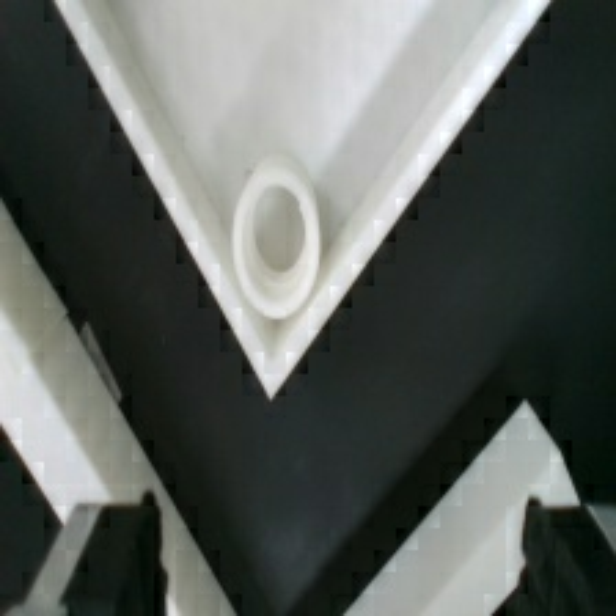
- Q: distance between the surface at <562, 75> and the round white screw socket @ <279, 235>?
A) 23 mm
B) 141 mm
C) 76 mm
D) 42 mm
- B) 141 mm
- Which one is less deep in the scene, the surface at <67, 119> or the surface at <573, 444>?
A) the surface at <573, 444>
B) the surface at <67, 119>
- B) the surface at <67, 119>
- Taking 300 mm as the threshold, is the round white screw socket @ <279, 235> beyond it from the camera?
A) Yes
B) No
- B) No
